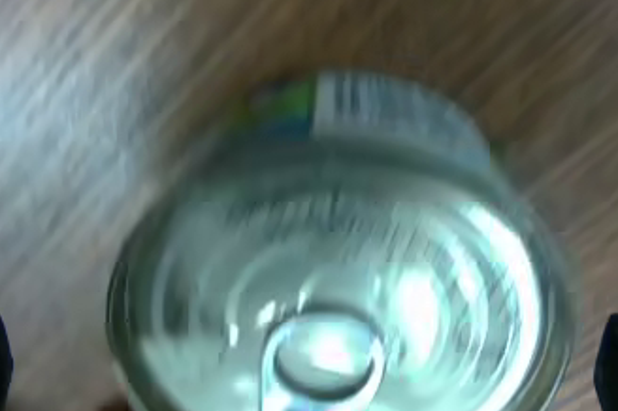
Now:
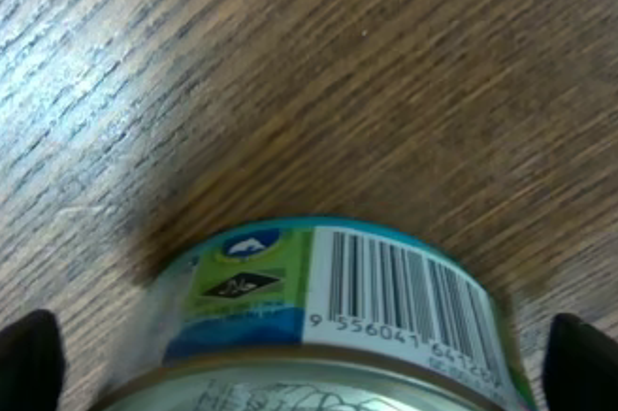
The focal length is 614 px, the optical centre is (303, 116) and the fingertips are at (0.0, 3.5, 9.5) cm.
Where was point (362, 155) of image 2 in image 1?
[352, 14]
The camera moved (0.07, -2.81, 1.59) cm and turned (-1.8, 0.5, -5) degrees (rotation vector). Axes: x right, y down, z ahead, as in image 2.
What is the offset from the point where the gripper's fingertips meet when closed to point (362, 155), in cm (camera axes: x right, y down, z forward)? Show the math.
Match in image 1: (352, 14)
Lens distortion: small
With the camera's turn undone = (352, 14) rotated by (1.8, -0.5, 5) degrees = (356, -1)
Parallax in y = -1 − 155 = -156 px
Pixels from centre = -1 − 116 = -117 px
Depth = (focal length × move down − pixels from centre × move ahead) ÷ parallax = (614 × (-2.81) − (-117) × 1.59) ÷ (-156) = (-1725.34 − (-186.03)) ÷ (-156) = -1539.31 ÷ (-156) = 9.9 cm
Right of the camera = (x − centre x) × depth ÷ focal length = (362 − 303) × 9.9 ÷ 614 = 1.0 cm
Down from the camera = (y − centre y) × depth ÷ focal length = (155 − 116) × 9.9 ÷ 614 = 0.6 cm
Offset = (right, down, depth) − fingertips = (1.0, 0.6, 9.9) − (0.0, 3.5, 9.5) = (1.0, -2.9, 0.4) cm
Between the fingers? no
